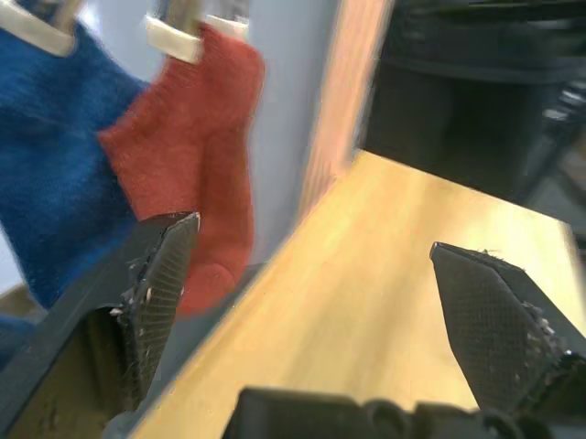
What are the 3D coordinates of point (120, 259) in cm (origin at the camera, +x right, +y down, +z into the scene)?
(-3.3, 0.8, 6.9)

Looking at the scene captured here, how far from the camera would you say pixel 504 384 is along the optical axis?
0.229 feet

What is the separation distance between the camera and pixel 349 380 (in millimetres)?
273

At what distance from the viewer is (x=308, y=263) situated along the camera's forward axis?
368 millimetres

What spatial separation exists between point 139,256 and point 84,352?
0.063ft

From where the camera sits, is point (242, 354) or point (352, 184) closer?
point (242, 354)

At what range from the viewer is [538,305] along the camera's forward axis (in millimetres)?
68

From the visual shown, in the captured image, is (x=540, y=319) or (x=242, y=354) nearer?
(x=540, y=319)

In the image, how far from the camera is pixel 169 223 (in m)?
0.08

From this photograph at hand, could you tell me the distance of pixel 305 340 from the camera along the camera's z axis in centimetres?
29.9

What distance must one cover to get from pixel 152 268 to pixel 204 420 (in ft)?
0.73

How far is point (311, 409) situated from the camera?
0.157 ft

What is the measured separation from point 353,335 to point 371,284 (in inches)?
2.50

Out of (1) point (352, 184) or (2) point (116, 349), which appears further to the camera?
(1) point (352, 184)

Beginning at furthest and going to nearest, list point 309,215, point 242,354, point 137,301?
point 309,215 → point 242,354 → point 137,301

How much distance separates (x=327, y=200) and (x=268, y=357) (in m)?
0.23

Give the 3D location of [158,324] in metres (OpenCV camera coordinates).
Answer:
(-0.027, 0.022, 0.073)

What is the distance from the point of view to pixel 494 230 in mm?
446

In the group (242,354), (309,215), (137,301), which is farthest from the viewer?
(309,215)

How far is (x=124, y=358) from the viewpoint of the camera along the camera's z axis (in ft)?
0.21

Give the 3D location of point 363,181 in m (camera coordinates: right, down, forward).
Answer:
(0.097, -0.051, 0.494)

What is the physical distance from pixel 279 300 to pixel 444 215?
0.26 m

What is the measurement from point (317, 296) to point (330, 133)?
0.708 ft
